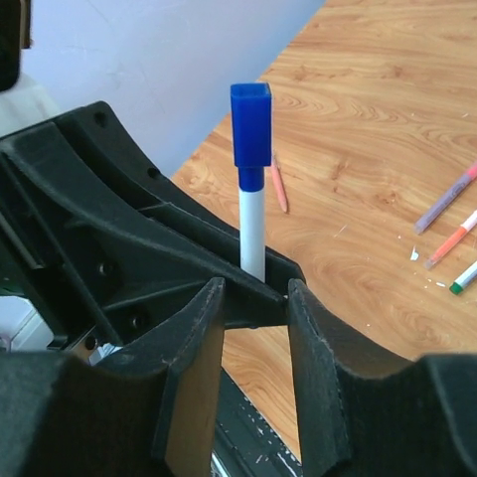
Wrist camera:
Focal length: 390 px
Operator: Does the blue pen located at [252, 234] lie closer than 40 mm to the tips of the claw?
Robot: Yes
